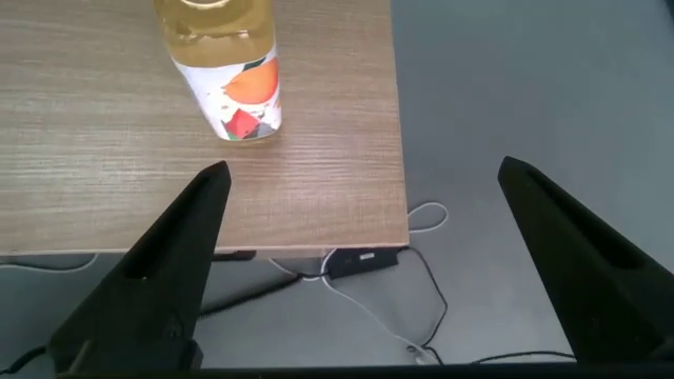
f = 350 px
distance camera the spot at 237,164 11.6 inches or so.
Estimate depth: the spot at 182,172. Looks like 11.2 inches.
